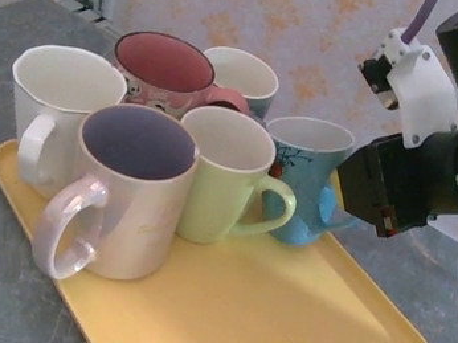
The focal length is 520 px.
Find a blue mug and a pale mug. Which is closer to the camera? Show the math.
Blue mug: at (313, 147), depth: about 48.0 cm
Pale mug: at (137, 154), depth: about 39.2 cm
Compare the depths: 39.2 < 48.0
Closer: pale mug
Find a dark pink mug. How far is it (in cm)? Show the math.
Pixel: (168, 74)
Edge pixels: (115, 58), (245, 99)
Span in the image = sqrt((245 - 115)^2 + (99 - 58)^2) = 136 px
Physical span: about 11.5 cm
Depth = focal length * physical span / span in the image = 520 * 11.5 / 136 = 44.0 cm
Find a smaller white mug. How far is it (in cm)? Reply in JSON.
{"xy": [62, 82], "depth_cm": 41.3}
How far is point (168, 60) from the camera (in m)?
0.46
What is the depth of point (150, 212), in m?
0.37
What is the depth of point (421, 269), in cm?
56.8
